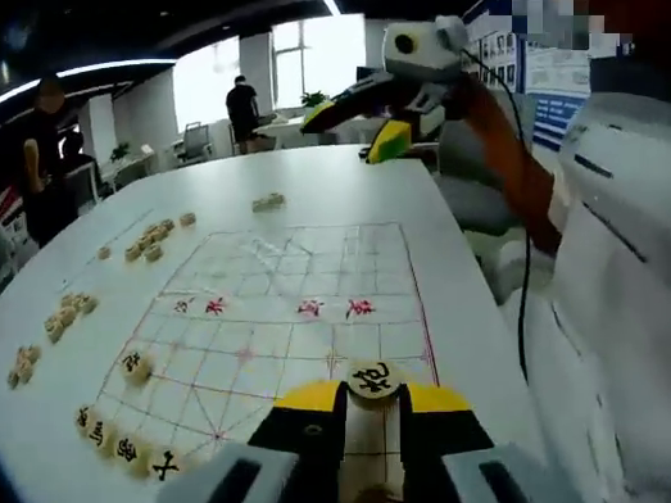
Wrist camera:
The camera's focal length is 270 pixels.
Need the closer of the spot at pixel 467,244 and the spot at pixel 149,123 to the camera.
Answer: spot at pixel 467,244
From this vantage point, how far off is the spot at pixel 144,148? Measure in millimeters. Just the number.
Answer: 3330
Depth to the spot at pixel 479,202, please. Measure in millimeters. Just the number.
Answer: 921
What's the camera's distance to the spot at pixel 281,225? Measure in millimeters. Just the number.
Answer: 337
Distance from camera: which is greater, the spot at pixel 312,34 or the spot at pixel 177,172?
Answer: spot at pixel 312,34
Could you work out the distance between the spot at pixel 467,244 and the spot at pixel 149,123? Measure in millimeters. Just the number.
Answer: 6406
